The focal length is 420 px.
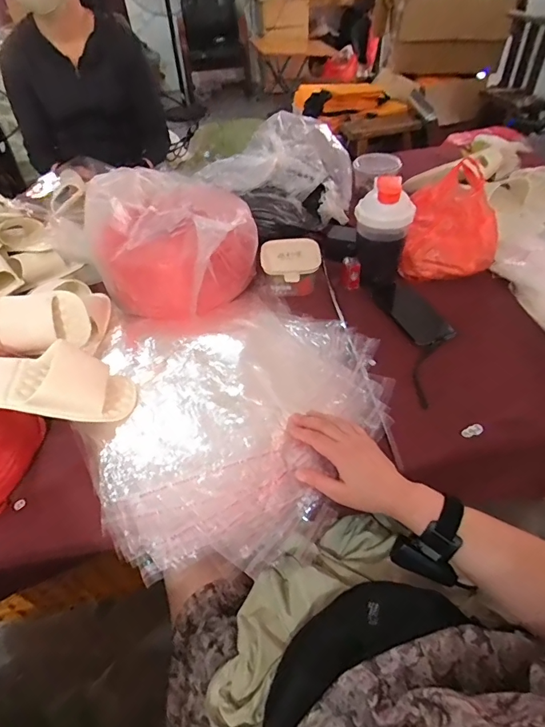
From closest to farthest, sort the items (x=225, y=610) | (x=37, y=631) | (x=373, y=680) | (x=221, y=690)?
(x=373, y=680)
(x=221, y=690)
(x=225, y=610)
(x=37, y=631)

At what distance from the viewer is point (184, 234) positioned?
0.699 metres

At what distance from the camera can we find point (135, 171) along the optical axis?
0.844 metres

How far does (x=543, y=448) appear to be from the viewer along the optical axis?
658 mm

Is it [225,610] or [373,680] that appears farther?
[225,610]

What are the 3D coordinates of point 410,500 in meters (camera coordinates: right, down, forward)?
(0.158, 0.156, 0.478)

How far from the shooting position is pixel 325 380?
0.615 meters

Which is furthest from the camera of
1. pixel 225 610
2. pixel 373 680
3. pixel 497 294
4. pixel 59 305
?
pixel 497 294

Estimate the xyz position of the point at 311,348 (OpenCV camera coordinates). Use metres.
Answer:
(0.061, -0.023, 0.658)

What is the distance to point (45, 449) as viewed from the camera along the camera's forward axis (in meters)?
0.596

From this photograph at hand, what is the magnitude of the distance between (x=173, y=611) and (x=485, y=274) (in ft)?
2.696

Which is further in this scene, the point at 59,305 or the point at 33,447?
the point at 59,305

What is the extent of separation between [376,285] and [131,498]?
2.005ft

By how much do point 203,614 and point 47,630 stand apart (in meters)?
0.783

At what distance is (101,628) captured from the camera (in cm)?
108.5

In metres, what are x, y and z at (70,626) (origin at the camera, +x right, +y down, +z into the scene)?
(-0.516, 0.671, 1.069)

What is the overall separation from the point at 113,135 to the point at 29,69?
262 millimetres

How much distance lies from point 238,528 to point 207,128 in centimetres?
151.0

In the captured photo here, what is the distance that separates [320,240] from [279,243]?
0.518ft

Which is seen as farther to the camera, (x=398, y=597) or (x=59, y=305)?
(x=59, y=305)

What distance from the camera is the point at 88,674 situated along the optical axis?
1038 millimetres

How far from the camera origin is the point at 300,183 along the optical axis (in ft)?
3.295

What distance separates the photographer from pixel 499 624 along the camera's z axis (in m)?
0.466
